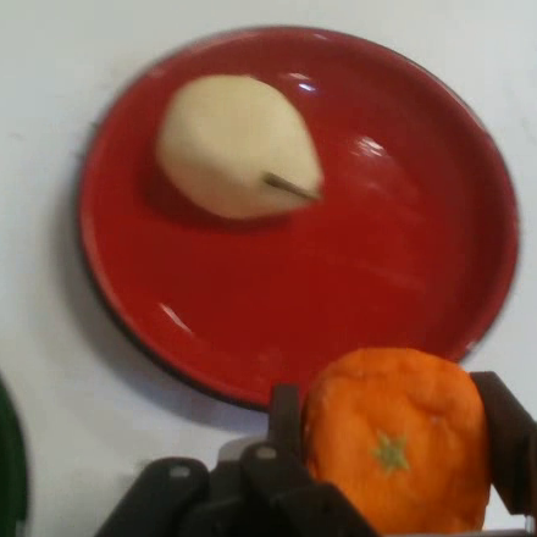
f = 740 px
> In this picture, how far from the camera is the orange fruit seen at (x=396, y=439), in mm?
157
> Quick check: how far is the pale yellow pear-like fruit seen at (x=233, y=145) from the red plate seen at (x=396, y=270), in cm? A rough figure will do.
12
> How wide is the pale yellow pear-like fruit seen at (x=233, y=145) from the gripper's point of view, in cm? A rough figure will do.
8
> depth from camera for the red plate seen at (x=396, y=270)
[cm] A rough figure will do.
42
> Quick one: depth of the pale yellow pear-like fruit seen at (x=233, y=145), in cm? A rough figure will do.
38
